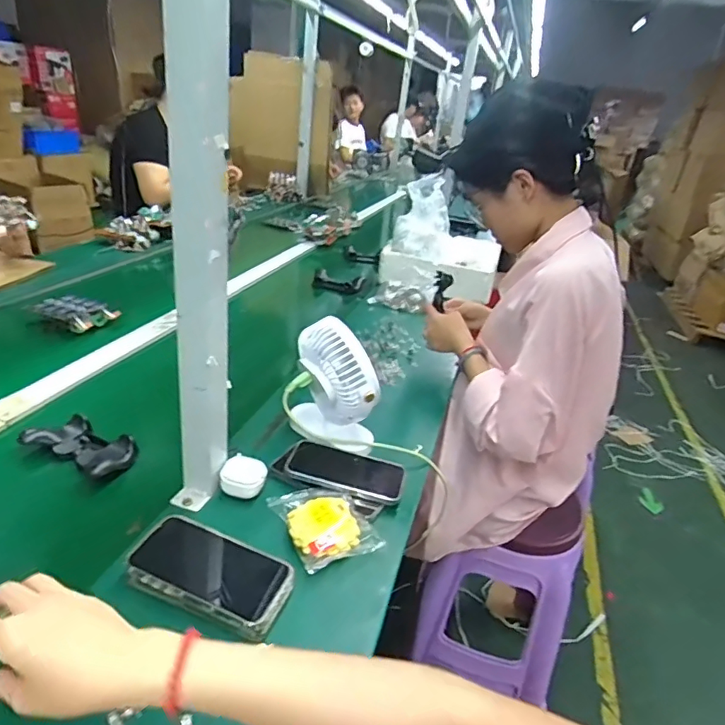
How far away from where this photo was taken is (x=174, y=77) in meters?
0.453

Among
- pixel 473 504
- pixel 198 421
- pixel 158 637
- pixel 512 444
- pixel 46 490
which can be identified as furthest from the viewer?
pixel 473 504

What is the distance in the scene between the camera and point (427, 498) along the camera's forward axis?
100.2cm

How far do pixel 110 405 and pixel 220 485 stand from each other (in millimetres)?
316

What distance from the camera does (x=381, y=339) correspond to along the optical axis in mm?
1173

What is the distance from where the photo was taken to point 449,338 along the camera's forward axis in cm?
100.6

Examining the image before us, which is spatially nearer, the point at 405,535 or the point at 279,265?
the point at 405,535

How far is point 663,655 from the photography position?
149.1 cm

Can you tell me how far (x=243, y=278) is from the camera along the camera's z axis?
187.6 cm

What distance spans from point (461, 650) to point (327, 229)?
149.2 centimetres

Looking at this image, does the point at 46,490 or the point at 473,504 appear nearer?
the point at 46,490

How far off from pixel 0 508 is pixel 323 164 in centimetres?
246.8

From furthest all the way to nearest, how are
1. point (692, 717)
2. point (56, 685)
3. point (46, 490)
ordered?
point (692, 717)
point (46, 490)
point (56, 685)

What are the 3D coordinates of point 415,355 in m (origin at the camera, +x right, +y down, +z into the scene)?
(0.115, -0.016, 1.123)

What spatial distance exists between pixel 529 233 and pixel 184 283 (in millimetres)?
634

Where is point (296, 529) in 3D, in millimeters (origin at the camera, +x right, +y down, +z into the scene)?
(-77, 196, 603)

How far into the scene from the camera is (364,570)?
23.23 inches

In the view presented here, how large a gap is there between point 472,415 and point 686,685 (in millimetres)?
1201

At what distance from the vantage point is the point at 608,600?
1578 mm

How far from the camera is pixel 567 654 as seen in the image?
54.88 inches

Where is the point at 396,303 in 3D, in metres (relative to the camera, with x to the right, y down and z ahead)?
(0.093, -0.161, 1.402)

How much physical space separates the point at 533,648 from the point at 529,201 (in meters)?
0.920

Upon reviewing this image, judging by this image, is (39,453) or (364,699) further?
(39,453)
